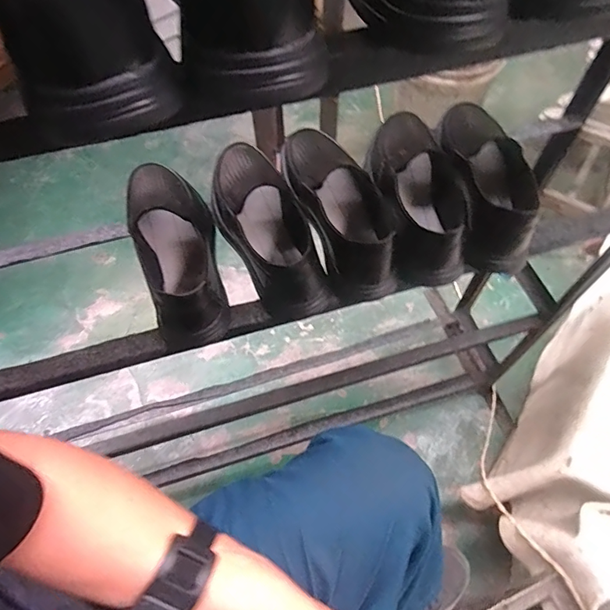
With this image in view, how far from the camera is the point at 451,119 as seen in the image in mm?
656

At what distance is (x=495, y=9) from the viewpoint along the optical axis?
265 mm

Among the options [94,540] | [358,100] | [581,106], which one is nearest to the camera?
[94,540]

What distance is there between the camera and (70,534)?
29.8 cm

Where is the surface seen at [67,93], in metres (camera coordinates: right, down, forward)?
(-0.113, -0.101, 0.219)

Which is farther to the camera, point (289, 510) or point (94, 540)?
point (289, 510)

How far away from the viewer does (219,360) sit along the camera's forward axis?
1.23 metres

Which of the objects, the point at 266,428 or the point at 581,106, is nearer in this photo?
the point at 581,106

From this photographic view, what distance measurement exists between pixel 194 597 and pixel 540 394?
0.99m

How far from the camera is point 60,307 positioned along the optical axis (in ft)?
4.35

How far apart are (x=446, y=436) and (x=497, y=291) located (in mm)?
458

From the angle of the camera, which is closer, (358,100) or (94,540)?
(94,540)

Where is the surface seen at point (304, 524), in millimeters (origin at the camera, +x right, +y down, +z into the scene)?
(0, 185, 387)

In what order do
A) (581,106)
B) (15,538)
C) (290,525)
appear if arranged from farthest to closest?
(581,106), (290,525), (15,538)

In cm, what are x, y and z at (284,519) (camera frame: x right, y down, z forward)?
(-1.8, 18.4, 39.4)

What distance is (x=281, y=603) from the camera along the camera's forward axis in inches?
12.66

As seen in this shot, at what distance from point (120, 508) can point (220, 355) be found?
3.068 feet

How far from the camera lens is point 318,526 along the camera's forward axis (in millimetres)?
383

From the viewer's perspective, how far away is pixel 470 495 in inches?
35.35

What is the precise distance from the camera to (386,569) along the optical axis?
1.227 ft

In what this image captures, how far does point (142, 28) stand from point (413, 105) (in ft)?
4.50

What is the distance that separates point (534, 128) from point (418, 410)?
2.409ft

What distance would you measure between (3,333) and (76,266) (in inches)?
10.72
